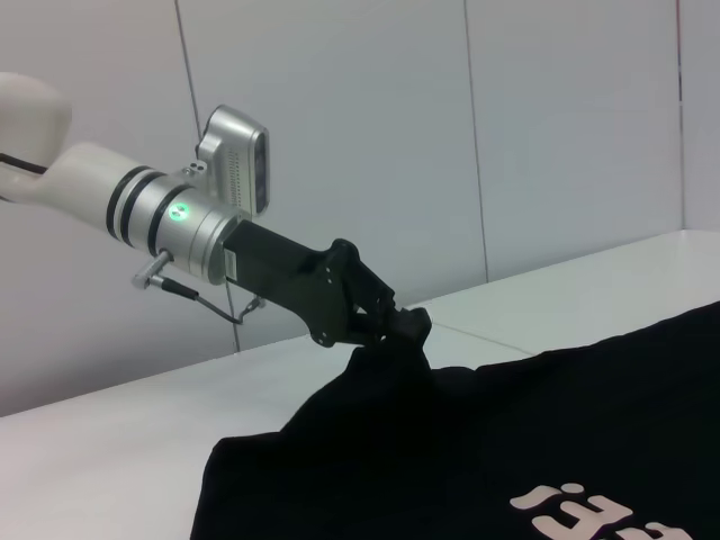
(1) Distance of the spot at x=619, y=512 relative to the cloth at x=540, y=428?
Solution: 12cm.
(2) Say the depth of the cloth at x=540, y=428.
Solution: 52cm.
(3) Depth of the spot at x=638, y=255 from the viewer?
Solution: 106cm.
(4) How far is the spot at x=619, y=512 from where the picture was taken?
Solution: 41cm.
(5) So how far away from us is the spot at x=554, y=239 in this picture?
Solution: 107cm.
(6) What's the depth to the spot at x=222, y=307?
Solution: 87cm.
